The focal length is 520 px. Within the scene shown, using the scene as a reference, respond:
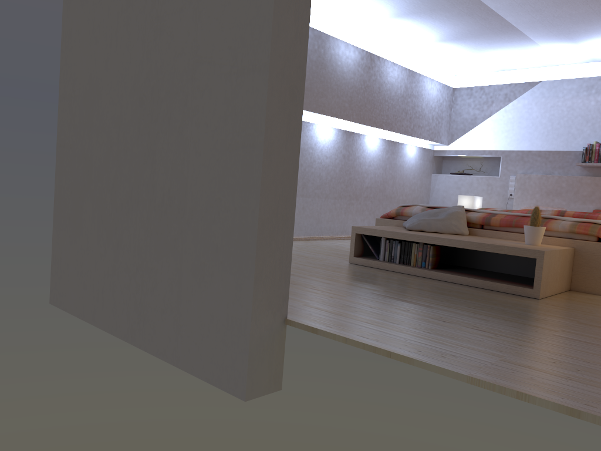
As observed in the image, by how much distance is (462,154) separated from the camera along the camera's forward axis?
7468 millimetres

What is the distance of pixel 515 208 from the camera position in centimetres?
686

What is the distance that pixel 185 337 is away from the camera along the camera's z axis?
245 centimetres

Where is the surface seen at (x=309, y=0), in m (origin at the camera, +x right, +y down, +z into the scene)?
(0.04, -0.95, 2.20)

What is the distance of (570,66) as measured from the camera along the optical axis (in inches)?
256

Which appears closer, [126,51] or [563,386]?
[563,386]

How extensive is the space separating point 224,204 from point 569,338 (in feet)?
5.38

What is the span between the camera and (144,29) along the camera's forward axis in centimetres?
270

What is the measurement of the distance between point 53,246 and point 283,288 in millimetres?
1982

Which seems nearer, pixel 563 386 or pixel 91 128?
pixel 563 386

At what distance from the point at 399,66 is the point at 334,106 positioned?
4.56 ft

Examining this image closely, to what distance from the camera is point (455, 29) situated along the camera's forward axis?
5.50 meters

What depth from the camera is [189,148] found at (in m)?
2.43

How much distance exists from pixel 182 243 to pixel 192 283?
0.65 feet

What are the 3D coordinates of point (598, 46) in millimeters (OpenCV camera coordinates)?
(3273, -1964, 5718)

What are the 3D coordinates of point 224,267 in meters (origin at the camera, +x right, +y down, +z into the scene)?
(-0.33, 0.18, 2.25)

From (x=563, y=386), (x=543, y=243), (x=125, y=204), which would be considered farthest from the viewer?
(x=543, y=243)

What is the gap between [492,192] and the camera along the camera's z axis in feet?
23.5

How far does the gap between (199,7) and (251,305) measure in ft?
4.48

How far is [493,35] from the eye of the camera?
5.62 meters

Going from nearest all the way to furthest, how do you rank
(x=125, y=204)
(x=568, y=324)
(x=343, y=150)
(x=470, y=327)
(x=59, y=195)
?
(x=470, y=327), (x=568, y=324), (x=125, y=204), (x=59, y=195), (x=343, y=150)

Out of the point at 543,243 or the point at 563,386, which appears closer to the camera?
the point at 563,386

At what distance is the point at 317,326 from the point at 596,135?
5.62 meters
